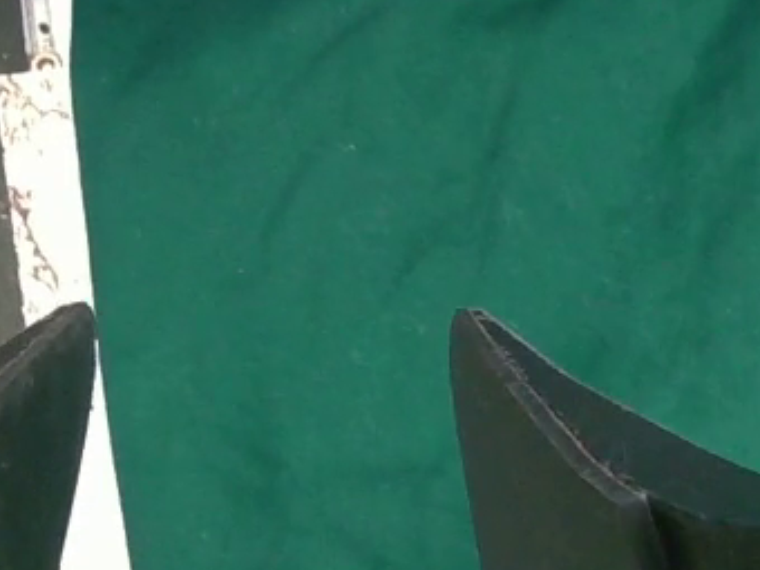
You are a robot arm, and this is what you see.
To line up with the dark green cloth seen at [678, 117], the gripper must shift right.
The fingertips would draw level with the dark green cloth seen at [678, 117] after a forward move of 16.3 cm.
